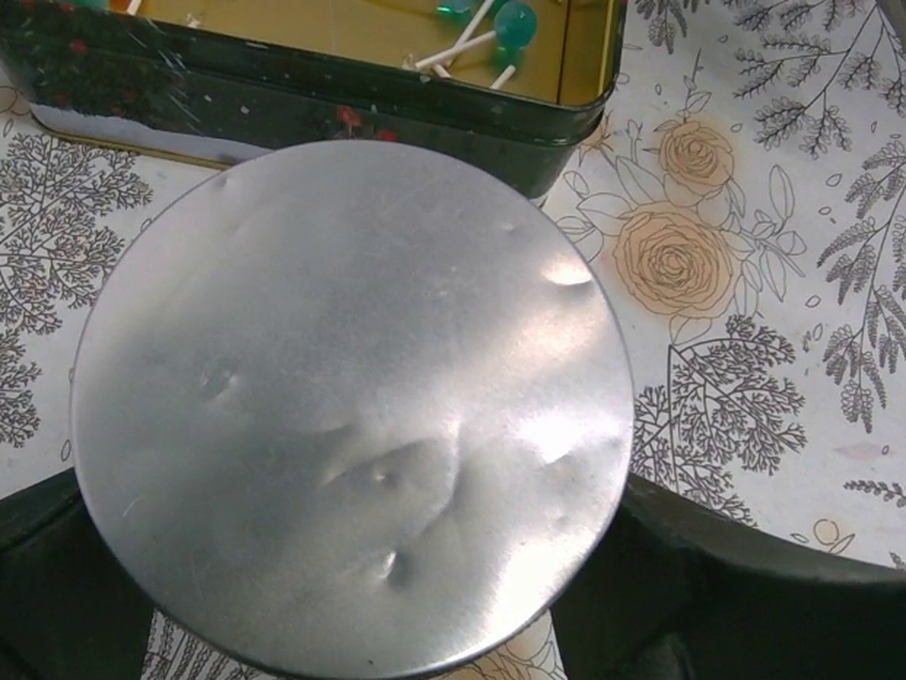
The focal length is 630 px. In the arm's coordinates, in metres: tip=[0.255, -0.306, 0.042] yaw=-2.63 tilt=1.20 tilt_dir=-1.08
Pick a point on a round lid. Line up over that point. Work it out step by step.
Round lid: pixel (350, 407)
Where the gripper would land: (355, 435)
Error right in the image ~ -0.004 m
Error up in the image ~ -0.008 m (measured in the arm's xy plane; from this camera angle, the point appears above the landing spot)
Image right, in the arm's axes = (cos(yaw), sin(yaw)) = (cos(-2.63), sin(-2.63)) = (-0.872, -0.490)
Image up, in the arm's axes = (-sin(yaw), cos(yaw)) = (0.490, -0.872)
Move = error right * image right + error up * image up = -0.004 * (-0.872, -0.490) + (-0.008) * (0.490, -0.872) = (0.000, 0.009) m
Goal = tip + move = (0.255, -0.306) + (0.000, 0.009) = (0.255, -0.297) m
Distance to move = sqrt(0.000**2 + 0.009**2) = 0.009 m
Lined up before moving (within 0.02 m)? 0.009 < 0.02, so yes
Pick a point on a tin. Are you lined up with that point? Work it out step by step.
Tin: pixel (169, 88)
Where the gripper would land: (355, 435)
Error right in the image ~ -0.051 m
Error up in the image ~ 0.092 m
Image right, in the arm's axes = (cos(yaw), sin(yaw)) = (cos(-2.63), sin(-2.63)) = (-0.872, -0.490)
Image up, in the arm's axes = (-sin(yaw), cos(yaw)) = (0.490, -0.872)
Move = error right * image right + error up * image up = -0.051 * (-0.872, -0.490) + 0.092 * (0.490, -0.872) = (0.090, -0.055) m
Goal = tip + move = (0.255, -0.306) + (0.090, -0.055) = (0.345, -0.361) m
Distance to move = sqrt(0.090**2 + (-0.055)**2) = 0.105 m
Lined up (within 0.02 m)? 0.105 >= 0.02, so no
